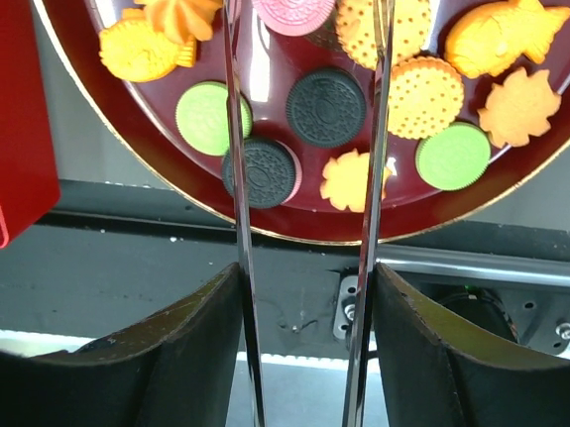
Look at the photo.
- If I poke the right side of the round orange cookie near (412, 15), as seen in the image, does it move closer to the black cookie near (324, 102)?
a. yes
b. no
- a. yes
- Tap the black cookie near (324, 102) on its side farthest from the round orange cookie near (412, 15). Does it scoot right or left as the camera sees it?
a. right
b. left
- a. right
